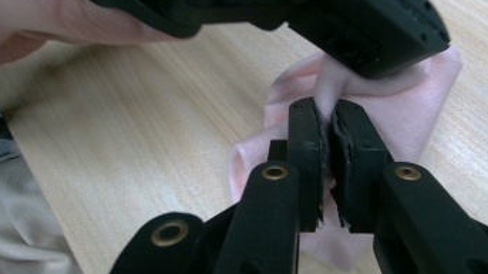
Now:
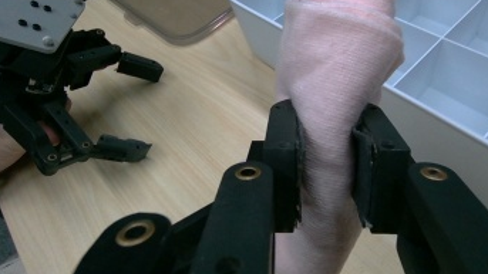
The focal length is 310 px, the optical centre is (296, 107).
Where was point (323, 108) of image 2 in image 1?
moved
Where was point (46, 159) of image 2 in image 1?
moved
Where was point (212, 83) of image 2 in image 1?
out of view
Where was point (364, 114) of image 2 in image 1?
on the gripper
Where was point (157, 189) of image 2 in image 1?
[240, 59]
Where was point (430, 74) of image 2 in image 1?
out of view
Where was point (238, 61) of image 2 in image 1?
out of view
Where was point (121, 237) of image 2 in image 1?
on the gripper
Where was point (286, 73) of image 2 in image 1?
moved
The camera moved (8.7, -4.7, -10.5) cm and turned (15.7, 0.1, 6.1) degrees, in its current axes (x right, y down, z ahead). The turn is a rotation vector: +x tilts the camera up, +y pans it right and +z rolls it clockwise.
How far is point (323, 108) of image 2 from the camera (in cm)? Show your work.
Same point in image 1: it moved, so can't triangulate
Depth ≈ 8.5 cm
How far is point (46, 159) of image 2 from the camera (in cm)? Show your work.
Same point in image 1: it moved, so can't triangulate
Depth ≈ 20.8 cm
